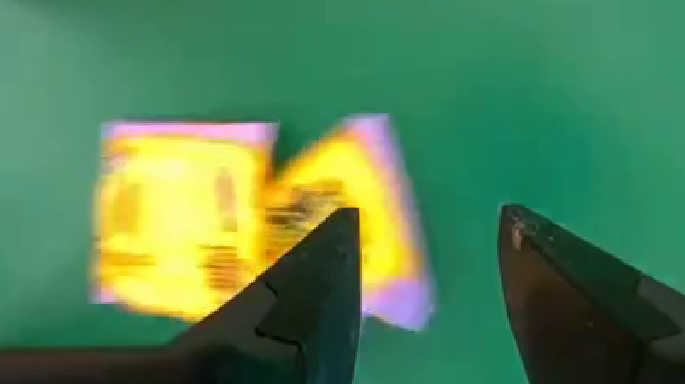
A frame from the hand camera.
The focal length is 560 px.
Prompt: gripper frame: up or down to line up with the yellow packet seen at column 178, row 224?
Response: down

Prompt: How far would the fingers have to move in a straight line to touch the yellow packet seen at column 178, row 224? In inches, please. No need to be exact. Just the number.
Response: 5

